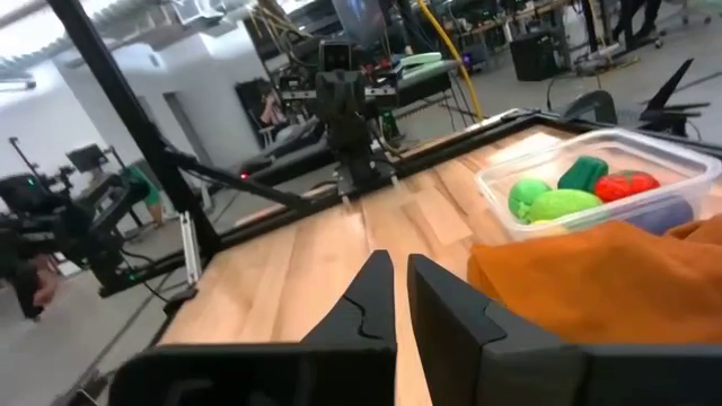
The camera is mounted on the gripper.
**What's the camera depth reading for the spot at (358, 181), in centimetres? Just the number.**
76.7

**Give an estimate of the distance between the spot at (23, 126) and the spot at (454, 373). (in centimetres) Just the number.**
499.7

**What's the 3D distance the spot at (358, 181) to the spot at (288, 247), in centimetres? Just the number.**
20.7

